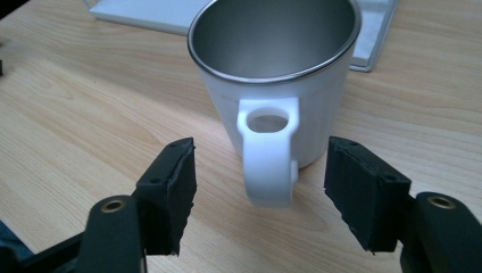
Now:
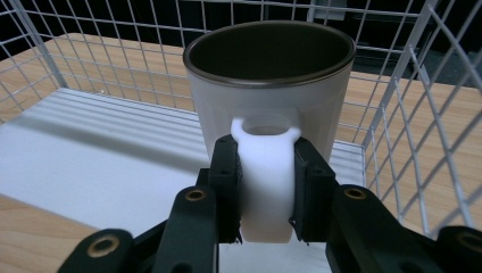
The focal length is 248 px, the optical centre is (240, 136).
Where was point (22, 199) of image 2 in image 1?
[144, 20]
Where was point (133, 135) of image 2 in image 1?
out of view
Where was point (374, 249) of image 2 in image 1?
on the gripper
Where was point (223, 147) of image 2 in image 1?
on the gripper
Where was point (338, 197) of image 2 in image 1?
on the gripper
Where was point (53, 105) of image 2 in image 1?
out of view
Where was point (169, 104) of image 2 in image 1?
out of view
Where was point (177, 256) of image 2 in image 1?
on the gripper
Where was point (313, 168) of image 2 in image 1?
on the gripper
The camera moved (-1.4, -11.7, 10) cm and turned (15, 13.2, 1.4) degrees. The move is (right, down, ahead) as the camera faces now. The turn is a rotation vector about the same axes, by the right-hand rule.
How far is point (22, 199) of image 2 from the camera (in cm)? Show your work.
Match in image 1: (144, 20)
Lens distortion: small
Without the rotation = (144, 20) rotated by (-15, -13.2, -1.4) degrees = (80, 86)
Disparity in y = 86 - 199 = -113 px
Pixels from centre = 86 - 136 = -50 px
Depth = (focal length * move down - pixels from centre * move ahead) / disparity = (248 * (-11.7) - (-50) * 10) / (-113) = (-2901.6 - (-500)) / (-113) = -2401.6 / (-113) = 21.3 cm
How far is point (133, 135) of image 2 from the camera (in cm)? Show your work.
Match in image 1: out of view, so can't triangulate
Estimated depth: about 26.4 cm
